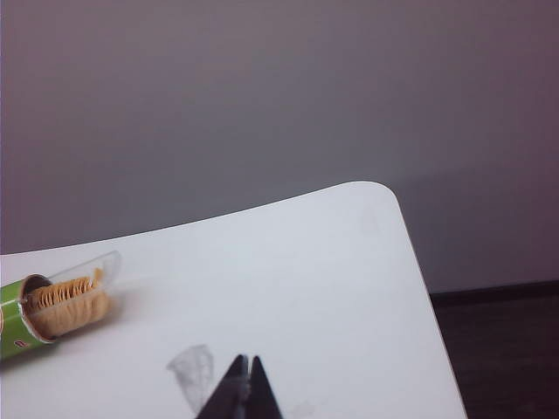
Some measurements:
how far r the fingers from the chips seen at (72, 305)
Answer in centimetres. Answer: 33.0 centimetres, roughly.
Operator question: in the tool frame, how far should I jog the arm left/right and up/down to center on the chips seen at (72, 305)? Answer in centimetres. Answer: The gripper should go 18.9 centimetres left and 18.5 centimetres down.
